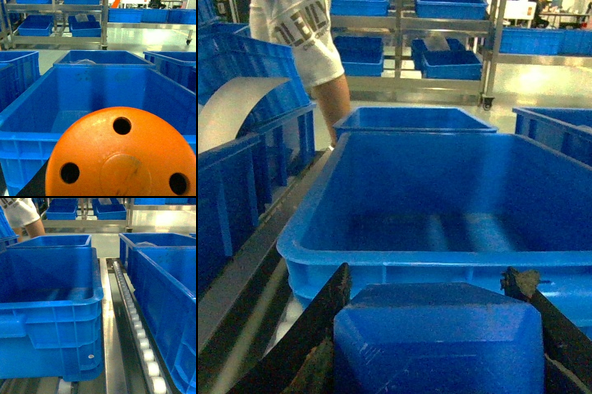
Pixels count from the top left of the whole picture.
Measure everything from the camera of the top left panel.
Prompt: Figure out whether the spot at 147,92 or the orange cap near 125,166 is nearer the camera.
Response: The orange cap near 125,166

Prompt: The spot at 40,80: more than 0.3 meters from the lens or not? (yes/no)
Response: Yes

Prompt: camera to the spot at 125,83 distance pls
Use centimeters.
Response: 60.4 centimeters

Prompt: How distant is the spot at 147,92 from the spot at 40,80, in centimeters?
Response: 34.6 centimeters

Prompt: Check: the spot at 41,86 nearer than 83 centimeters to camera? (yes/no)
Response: Yes

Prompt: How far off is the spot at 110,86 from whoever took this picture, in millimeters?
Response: 604 millimeters

